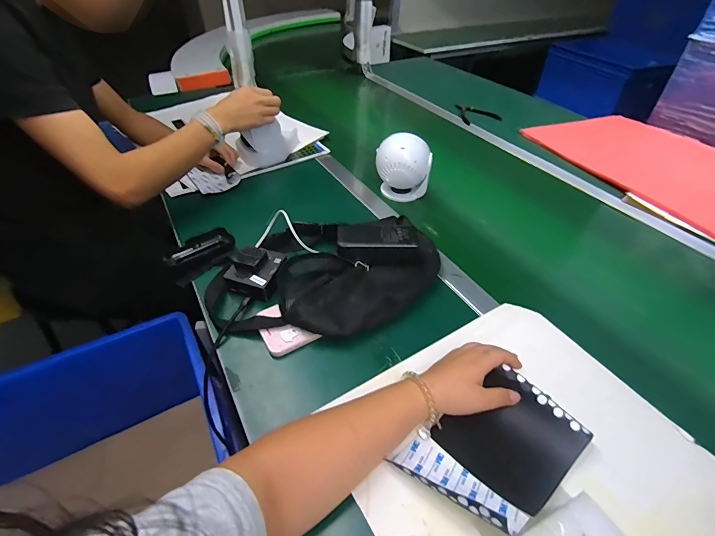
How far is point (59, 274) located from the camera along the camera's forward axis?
75.8 centimetres

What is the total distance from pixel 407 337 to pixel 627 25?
2.438 m

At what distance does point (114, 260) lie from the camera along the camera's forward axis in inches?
32.10

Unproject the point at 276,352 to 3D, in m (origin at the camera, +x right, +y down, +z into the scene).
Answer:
(-0.107, 0.111, 0.478)

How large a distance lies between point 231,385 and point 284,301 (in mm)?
137

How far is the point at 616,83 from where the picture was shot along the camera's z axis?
1.865 meters

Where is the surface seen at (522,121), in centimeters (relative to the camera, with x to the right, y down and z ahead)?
(51.3, -45.5, 113.5)

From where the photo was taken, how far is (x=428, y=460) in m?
0.383

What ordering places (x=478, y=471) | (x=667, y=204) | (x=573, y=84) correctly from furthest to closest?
(x=573, y=84) → (x=667, y=204) → (x=478, y=471)

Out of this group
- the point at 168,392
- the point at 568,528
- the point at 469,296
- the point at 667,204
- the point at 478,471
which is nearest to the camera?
the point at 568,528

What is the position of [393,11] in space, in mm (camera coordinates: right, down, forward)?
(190, -1338, 1901)

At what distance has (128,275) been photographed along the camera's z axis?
2.781 feet

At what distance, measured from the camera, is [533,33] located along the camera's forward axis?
2.178m

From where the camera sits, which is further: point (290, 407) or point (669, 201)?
point (669, 201)

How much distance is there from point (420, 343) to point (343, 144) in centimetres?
131.8

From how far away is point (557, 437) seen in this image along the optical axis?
38.9 centimetres

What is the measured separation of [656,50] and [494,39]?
33.15 inches

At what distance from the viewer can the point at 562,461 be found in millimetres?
376

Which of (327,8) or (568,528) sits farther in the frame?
(327,8)

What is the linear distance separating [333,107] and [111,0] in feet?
2.879

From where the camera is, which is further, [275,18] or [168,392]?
[275,18]

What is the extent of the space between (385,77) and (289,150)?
29.77 inches

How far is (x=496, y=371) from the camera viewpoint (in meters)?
0.422
